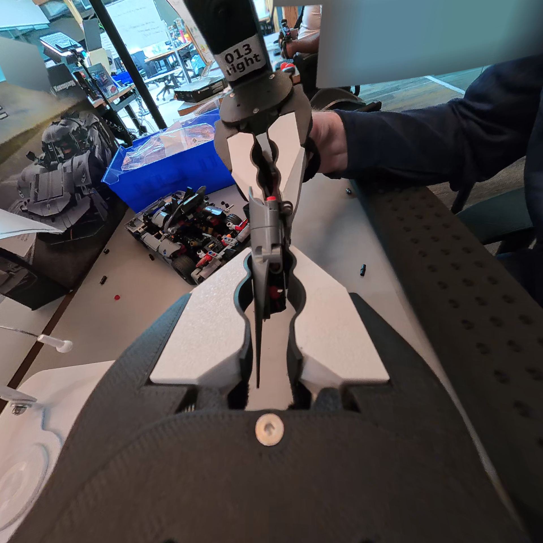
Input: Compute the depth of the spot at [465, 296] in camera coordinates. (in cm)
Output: 21.9 centimetres.
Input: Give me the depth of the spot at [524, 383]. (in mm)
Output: 170 millimetres.
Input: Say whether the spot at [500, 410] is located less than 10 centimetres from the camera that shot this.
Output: No.
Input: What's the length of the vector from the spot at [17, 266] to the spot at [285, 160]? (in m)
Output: 0.435 metres.
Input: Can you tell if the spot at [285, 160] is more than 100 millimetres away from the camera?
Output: Yes.
